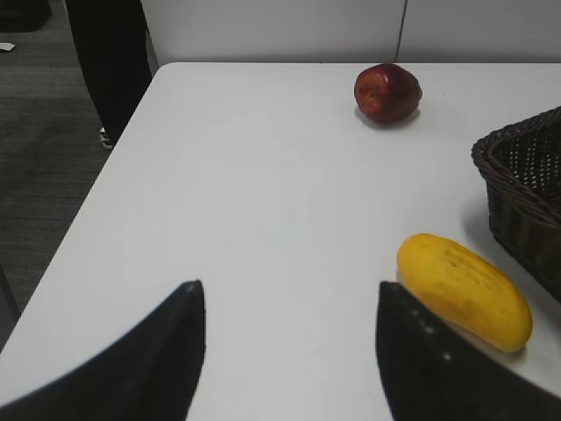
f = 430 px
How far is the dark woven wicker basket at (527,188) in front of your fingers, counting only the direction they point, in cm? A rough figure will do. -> 23 centimeters
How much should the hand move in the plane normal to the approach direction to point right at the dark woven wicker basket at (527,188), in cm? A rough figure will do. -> 20 centimeters right; 4 centimeters down
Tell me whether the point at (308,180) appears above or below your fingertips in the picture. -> above
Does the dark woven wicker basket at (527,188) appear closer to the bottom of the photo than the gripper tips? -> no
